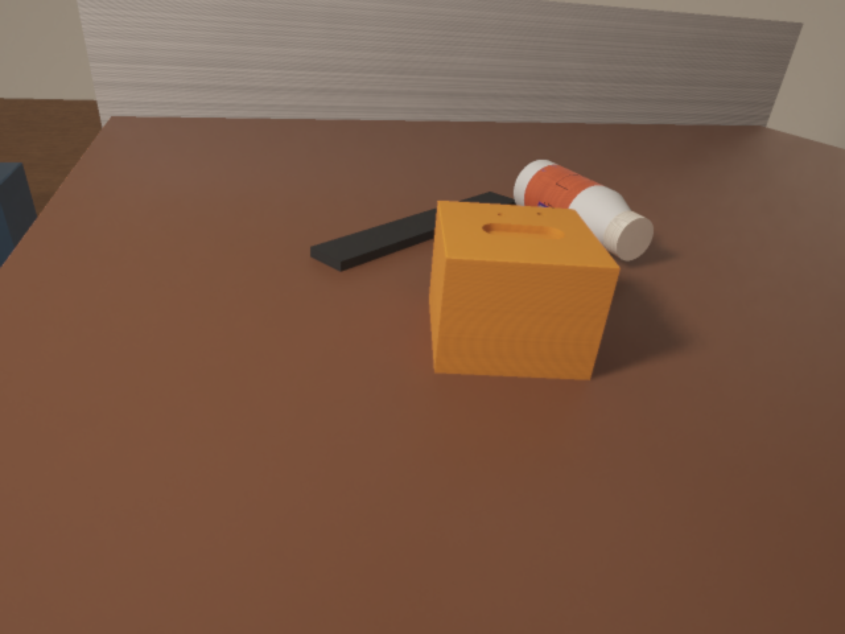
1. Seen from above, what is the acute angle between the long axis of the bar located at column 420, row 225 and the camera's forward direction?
39°
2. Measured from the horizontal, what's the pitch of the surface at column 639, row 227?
90°
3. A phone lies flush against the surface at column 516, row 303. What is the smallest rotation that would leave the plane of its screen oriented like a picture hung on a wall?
0°
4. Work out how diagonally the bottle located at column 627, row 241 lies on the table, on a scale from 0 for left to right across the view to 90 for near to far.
66°
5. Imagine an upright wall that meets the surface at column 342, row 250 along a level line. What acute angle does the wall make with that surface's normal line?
0°
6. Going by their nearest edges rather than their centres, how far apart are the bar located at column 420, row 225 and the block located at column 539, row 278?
2.3 inches
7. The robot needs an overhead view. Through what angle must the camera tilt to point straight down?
60°
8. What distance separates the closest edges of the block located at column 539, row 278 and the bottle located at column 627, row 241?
2.7 inches
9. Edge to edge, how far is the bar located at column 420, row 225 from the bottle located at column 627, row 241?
0.3 inches
